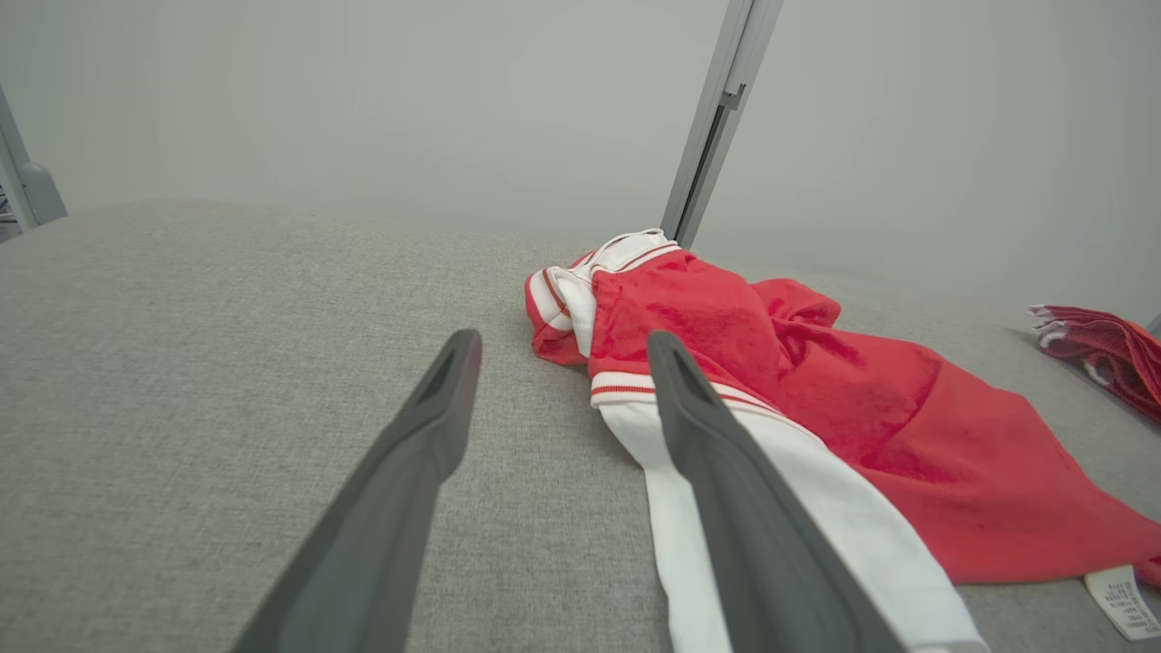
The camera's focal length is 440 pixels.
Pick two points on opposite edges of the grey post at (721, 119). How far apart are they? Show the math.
Actual size ≈ 6.6 cm
Edges: (695, 110), (737, 125)
Apparent size = √((737 - 695)² + (125 - 110)²) = 45 px
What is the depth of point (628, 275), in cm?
24.5
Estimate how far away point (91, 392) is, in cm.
18.6
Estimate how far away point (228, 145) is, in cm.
62.3
